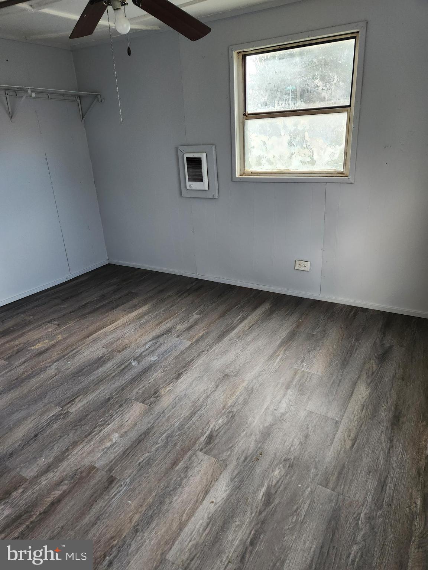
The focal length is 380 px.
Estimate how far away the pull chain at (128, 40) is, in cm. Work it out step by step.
Edges: (125, 8), (128, 56)
Real size ~ 20.2 cm
Size in pixels = sqrt((128 - 125)**2 + (56 - 8)**2) = 48 px
Depth = focal length * real size / size in pixels = 380 * 20.2 / 48 = 159.9 cm
